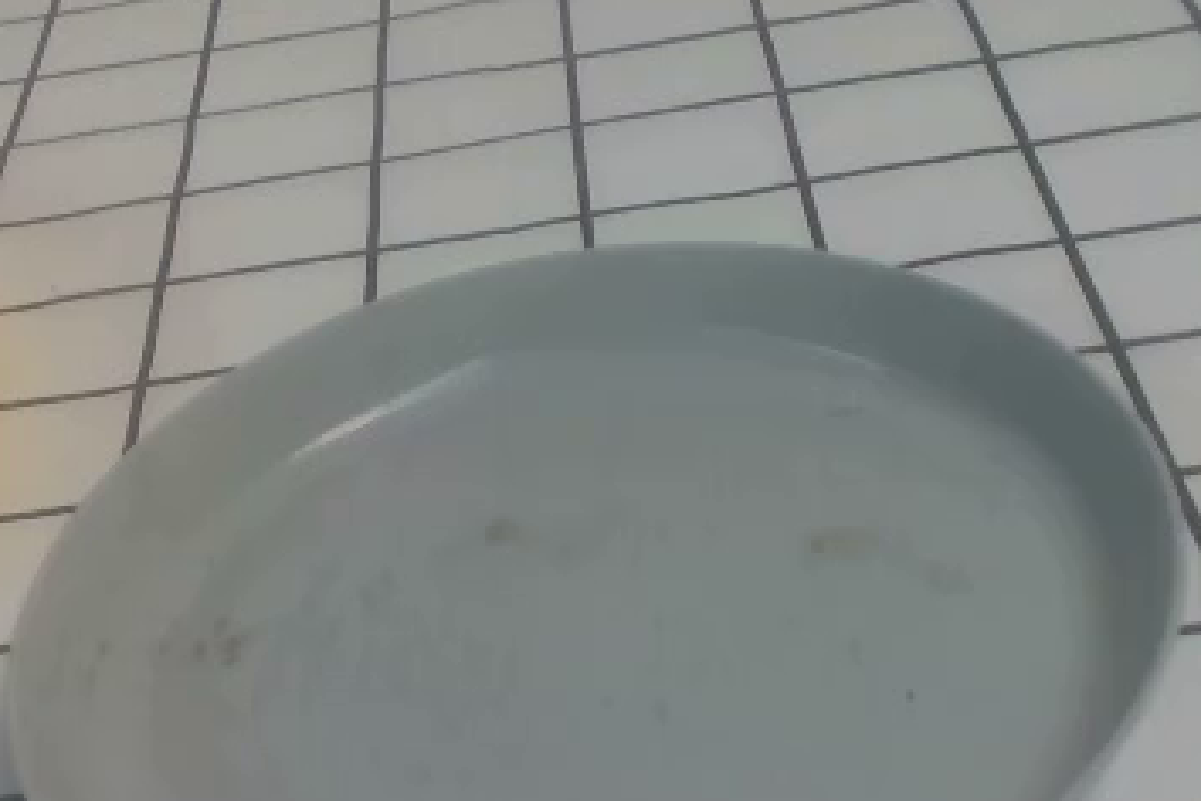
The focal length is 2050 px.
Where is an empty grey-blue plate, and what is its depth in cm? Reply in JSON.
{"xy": [595, 626], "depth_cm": 35.7}
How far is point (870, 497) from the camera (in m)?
0.37
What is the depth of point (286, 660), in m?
0.36
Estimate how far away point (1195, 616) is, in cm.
33.7
